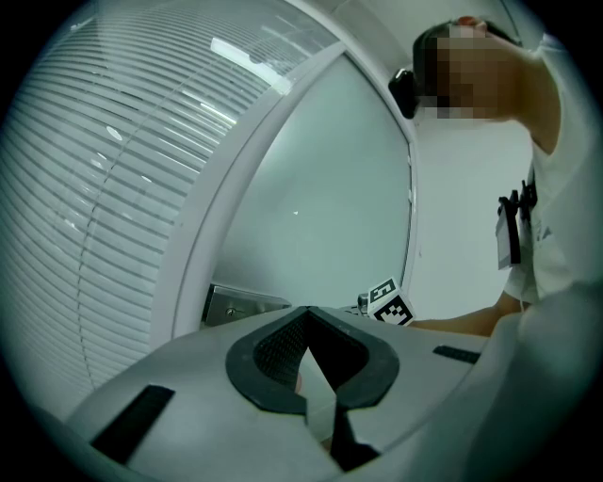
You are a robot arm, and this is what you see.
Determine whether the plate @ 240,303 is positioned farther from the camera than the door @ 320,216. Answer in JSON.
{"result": false}
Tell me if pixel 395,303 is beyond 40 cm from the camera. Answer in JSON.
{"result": false}
